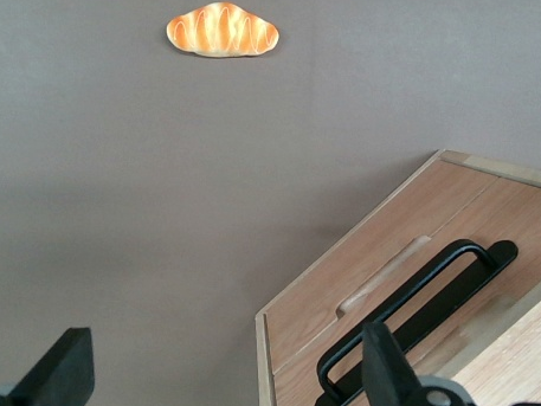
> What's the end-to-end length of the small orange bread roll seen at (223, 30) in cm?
13.2
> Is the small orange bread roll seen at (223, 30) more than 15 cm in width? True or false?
false
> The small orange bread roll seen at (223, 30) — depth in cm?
53.8
